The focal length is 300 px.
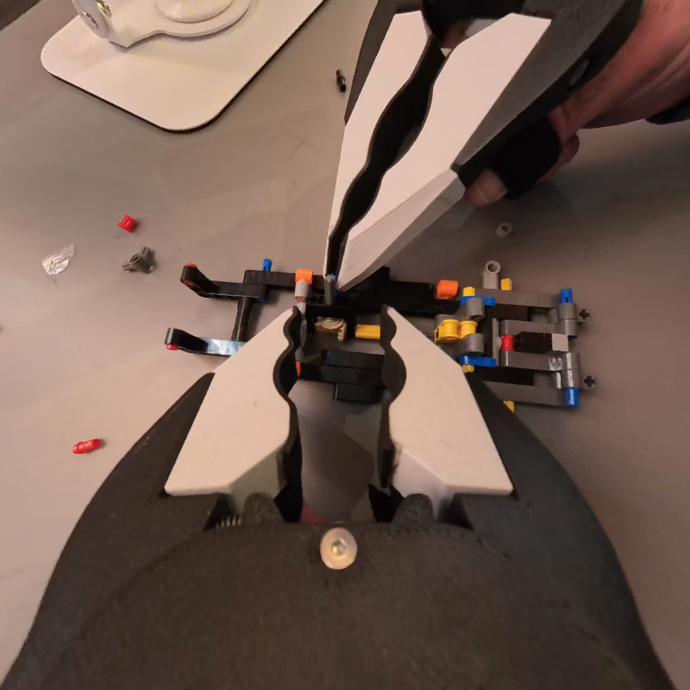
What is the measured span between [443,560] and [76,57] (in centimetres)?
38.1

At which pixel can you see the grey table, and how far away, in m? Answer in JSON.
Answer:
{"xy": [216, 177], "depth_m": 0.193}

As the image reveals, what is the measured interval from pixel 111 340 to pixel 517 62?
0.212 metres

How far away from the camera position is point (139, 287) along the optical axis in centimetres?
17.4

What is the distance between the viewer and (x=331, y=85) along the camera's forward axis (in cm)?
21.2

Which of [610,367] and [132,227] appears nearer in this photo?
[610,367]

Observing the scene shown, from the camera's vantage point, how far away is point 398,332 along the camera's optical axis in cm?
11.2

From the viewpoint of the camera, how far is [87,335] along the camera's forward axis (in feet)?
0.545

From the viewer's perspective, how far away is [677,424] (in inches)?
5.68

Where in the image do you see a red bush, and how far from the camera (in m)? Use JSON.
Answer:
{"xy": [127, 222], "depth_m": 0.180}

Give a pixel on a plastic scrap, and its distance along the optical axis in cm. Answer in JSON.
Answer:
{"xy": [58, 258], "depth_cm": 18.0}

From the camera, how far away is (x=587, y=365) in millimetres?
153

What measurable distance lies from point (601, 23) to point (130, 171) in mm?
244

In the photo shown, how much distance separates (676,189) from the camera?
7.04 inches

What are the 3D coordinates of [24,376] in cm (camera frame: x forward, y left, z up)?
(16.1, 17.5, -1.7)

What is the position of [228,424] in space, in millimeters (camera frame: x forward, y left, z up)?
(76, 30, -20)

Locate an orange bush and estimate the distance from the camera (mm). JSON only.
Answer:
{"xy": [304, 275], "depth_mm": 150}

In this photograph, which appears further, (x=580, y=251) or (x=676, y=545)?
(x=580, y=251)

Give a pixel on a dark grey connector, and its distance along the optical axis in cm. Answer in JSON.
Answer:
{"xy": [141, 260], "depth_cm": 16.9}

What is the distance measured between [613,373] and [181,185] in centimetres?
27.2

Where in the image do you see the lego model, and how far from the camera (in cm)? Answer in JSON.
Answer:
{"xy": [524, 324], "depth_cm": 15.2}

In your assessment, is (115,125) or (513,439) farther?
(115,125)

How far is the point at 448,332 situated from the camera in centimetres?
14.4
